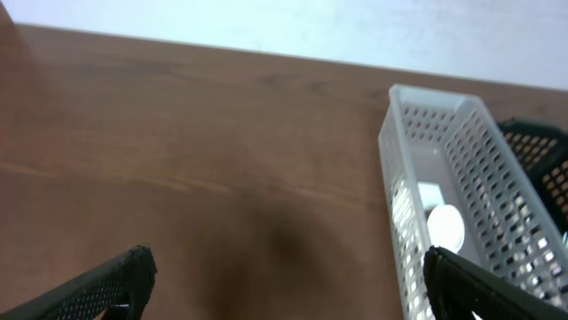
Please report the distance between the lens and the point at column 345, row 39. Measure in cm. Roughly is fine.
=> Approximately 55 centimeters.
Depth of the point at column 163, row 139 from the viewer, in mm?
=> Approximately 407 millimeters.
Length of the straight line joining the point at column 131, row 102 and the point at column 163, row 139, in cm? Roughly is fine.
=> Approximately 10 centimeters.
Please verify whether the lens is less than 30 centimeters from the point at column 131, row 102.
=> No.
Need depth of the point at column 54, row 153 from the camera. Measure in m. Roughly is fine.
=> Approximately 0.37 meters.
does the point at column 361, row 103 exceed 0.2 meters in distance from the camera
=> Yes.
